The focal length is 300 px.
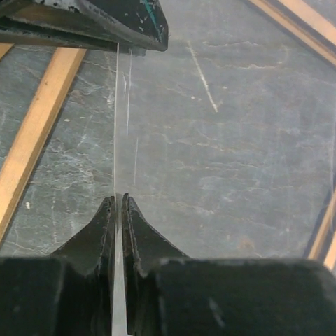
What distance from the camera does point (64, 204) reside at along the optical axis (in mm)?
237

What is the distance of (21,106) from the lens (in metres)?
0.22

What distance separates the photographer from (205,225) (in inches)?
11.63

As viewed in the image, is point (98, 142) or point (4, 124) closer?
point (4, 124)

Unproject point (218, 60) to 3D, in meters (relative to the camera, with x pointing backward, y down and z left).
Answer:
(-0.289, -0.099, -0.045)

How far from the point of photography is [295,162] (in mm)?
337

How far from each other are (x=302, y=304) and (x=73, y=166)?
0.739 feet

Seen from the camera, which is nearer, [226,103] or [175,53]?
[175,53]

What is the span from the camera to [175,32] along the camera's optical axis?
10.56 inches

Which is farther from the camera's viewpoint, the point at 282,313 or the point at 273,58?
the point at 273,58

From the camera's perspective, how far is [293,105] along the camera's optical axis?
0.33 meters

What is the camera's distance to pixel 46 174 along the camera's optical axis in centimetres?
23.0

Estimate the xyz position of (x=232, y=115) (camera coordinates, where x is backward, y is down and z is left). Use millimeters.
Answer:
(-299, -49, -59)

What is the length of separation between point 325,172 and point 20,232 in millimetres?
316

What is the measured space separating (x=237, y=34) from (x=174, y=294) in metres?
0.30

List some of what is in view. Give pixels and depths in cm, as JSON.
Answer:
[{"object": "frame rail", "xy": [29, 139], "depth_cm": 20.3}]

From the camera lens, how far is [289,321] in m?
0.03

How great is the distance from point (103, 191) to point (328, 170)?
0.825 feet
